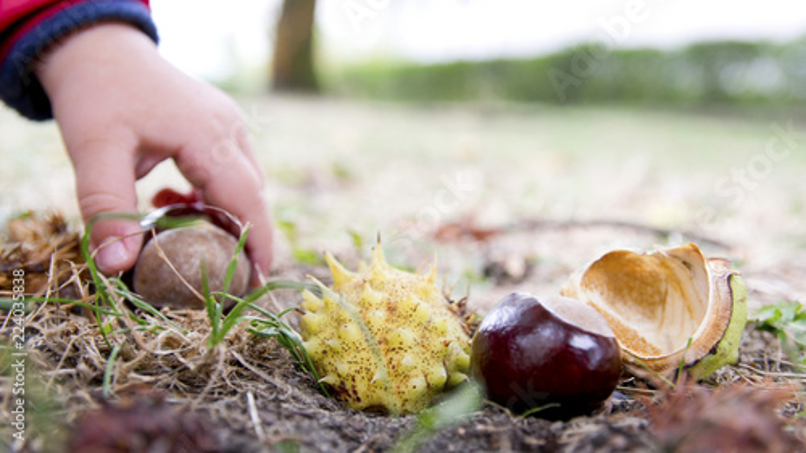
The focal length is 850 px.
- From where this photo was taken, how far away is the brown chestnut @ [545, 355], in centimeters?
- Approximately 18 cm
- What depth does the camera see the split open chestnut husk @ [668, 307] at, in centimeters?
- Approximately 22 cm
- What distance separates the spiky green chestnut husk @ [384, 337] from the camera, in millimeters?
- Approximately 194 mm
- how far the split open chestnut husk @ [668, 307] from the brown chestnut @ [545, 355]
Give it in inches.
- Approximately 2 in
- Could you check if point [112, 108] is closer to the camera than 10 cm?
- No
